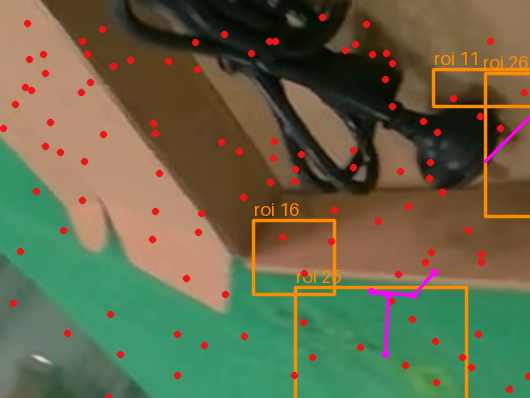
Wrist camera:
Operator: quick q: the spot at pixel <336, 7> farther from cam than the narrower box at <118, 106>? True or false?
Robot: false
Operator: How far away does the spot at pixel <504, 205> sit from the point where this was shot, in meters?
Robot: 0.374 m
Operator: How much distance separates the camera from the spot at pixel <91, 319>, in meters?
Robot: 0.789 m
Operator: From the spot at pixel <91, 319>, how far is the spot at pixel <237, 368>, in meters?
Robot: 0.171 m
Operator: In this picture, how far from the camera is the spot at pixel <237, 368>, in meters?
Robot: 0.715 m
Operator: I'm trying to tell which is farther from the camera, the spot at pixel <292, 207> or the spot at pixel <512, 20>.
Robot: the spot at pixel <292, 207>
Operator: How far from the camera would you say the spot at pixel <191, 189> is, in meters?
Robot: 0.423 m
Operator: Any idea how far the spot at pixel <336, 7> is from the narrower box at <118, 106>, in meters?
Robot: 0.119 m
